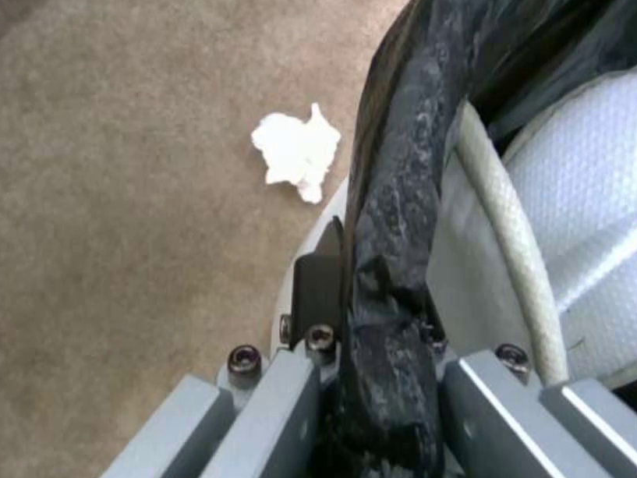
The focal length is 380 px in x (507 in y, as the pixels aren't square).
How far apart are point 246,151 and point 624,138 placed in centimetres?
35.9

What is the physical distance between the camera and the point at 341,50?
51.3 cm

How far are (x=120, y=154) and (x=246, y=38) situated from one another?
19.0 cm

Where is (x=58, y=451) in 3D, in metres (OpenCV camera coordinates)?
(-0.225, 0.138, 0.324)

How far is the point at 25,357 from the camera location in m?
0.34

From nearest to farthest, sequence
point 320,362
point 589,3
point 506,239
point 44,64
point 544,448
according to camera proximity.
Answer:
point 544,448
point 320,362
point 506,239
point 589,3
point 44,64

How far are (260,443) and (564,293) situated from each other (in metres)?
0.15

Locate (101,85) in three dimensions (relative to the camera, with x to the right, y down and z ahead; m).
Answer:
(-0.245, -0.130, 0.430)

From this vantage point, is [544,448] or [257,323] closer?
[544,448]

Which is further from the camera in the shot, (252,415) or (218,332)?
(218,332)

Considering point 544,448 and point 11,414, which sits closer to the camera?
point 544,448

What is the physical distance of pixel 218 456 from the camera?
0.215 feet

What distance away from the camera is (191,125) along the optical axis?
439 mm

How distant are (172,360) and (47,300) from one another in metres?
0.12

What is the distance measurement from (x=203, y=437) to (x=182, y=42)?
468 millimetres

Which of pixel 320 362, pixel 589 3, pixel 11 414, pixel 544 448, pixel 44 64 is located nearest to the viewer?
pixel 544 448

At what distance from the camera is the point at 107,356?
1.161ft

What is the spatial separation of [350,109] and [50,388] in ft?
1.28

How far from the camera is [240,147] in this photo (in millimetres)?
444

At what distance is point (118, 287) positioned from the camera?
37.3cm

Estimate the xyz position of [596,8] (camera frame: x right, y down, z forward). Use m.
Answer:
(0.105, -0.065, 0.145)

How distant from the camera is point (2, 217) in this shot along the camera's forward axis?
1.211 feet

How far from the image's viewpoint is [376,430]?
7.8 centimetres
